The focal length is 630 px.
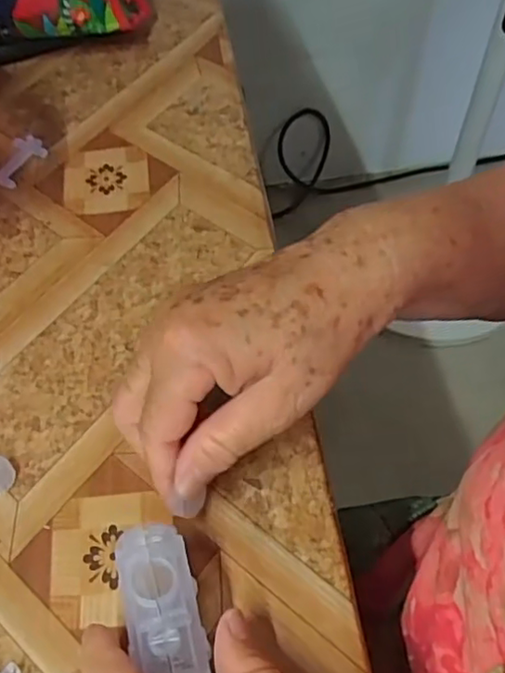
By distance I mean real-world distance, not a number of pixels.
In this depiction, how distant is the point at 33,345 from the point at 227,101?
0.25m

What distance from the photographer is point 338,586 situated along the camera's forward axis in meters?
0.27

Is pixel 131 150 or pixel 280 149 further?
pixel 280 149

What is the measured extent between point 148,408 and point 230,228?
183 millimetres

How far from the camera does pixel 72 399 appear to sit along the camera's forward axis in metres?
0.33

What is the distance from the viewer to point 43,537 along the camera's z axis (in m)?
0.28

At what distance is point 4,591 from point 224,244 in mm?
241

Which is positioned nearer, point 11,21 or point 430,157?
point 11,21

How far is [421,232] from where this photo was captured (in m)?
0.28

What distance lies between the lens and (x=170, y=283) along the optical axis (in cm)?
38.4

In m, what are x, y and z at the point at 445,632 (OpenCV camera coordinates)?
(0.088, 0.136, 0.285)

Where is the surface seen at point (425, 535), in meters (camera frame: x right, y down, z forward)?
(0.116, 0.134, 0.425)

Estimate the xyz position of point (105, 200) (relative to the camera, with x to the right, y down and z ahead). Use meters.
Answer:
(-0.100, -0.091, 0.440)

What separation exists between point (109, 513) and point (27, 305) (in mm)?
150

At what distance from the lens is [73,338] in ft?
1.18

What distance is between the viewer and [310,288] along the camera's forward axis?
0.26 m

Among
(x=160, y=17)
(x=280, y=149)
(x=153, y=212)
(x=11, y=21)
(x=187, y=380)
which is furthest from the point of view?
(x=280, y=149)

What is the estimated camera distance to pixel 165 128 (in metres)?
0.49

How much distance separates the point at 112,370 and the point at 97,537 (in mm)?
98

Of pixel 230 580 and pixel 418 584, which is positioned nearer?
pixel 230 580

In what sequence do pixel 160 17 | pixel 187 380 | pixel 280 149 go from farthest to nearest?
pixel 280 149
pixel 160 17
pixel 187 380

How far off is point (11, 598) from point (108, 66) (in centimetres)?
44.7

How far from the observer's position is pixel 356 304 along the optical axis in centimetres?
26.0
